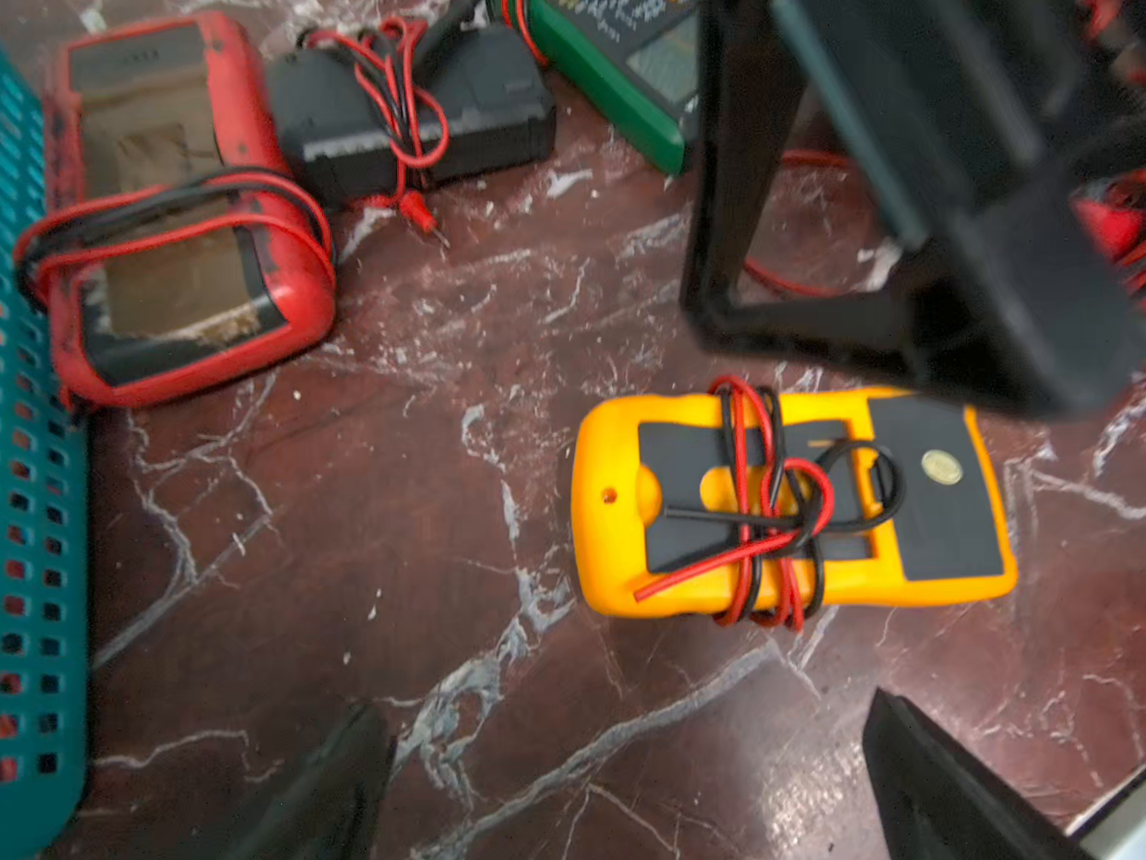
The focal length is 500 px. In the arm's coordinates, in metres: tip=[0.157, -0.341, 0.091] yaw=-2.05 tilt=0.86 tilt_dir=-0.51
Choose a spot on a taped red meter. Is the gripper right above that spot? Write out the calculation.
Taped red meter: pixel (176, 266)
Going straight down, the gripper lands at: (618, 690)
Offset right in the picture: about -0.160 m
Offset up in the picture: about 0.132 m
Picture right, in the arm's axes = (cos(yaw), sin(yaw)) = (cos(-2.05), sin(-2.05)) = (-0.461, -0.887)
Picture up, in the arm's axes = (-sin(yaw), cos(yaw)) = (0.887, -0.461)
Move = offset right * picture right + offset up * picture up = -0.160 * (-0.461, -0.887) + 0.132 * (0.887, -0.461) = (0.191, 0.081) m
New position = tip + move = (0.157, -0.341) + (0.191, 0.081) = (0.348, -0.260) m
Distance to move = sqrt(0.191^2 + 0.081^2) = 0.207 m
Lined up (within 0.02 m)? 0.207 >= 0.02, so no
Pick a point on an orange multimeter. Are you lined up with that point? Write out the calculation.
Orange multimeter: pixel (655, 445)
Going straight down, the gripper lands at: (618, 690)
Offset right in the picture: about 0.010 m
Offset up in the picture: about 0.067 m
Picture right, in the arm's axes = (cos(yaw), sin(yaw)) = (cos(-2.05), sin(-2.05)) = (-0.461, -0.887)
Picture up, in the arm's axes = (-sin(yaw), cos(yaw)) = (0.887, -0.461)
Move = offset right * picture right + offset up * picture up = 0.010 * (-0.461, -0.887) + 0.067 * (0.887, -0.461) = (0.055, -0.040) m
New position = tip + move = (0.157, -0.341) + (0.055, -0.040) = (0.212, -0.381) m
Distance to move = sqrt(0.055^2 + (-0.040)^2) = 0.068 m
Lined up (within 0.02 m)? 0.068 >= 0.02, so no
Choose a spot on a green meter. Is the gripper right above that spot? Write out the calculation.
Green meter: pixel (621, 40)
Going straight down, the gripper lands at: (618, 690)
Offset right in the picture: about 0.000 m
Offset up in the picture: about 0.265 m
Picture right, in the arm's axes = (cos(yaw), sin(yaw)) = (cos(-2.05), sin(-2.05)) = (-0.461, -0.887)
Picture up, in the arm's axes = (-sin(yaw), cos(yaw)) = (0.887, -0.461)
Move = offset right * picture right + offset up * picture up = 0.000 * (-0.461, -0.887) + 0.265 * (0.887, -0.461) = (0.235, -0.122) m
New position = tip + move = (0.157, -0.341) + (0.235, -0.122) = (0.392, -0.463) m
Distance to move = sqrt(0.235^2 + (-0.122)^2) = 0.265 m
Lined up (within 0.02 m)? 0.265 >= 0.02, so no
